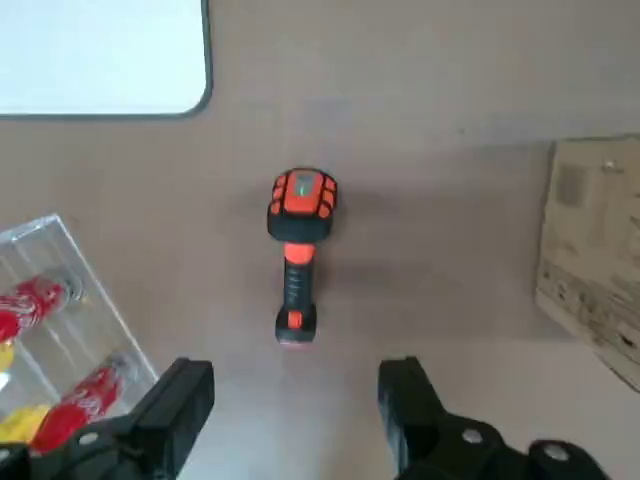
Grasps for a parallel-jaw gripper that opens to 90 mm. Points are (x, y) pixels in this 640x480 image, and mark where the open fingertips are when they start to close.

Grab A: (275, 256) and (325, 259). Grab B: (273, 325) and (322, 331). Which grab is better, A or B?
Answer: A

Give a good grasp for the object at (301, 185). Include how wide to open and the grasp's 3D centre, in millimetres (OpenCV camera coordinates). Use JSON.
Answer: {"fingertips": [[277, 257], [324, 258]], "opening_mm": 53, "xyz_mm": [-25, 16, 437]}

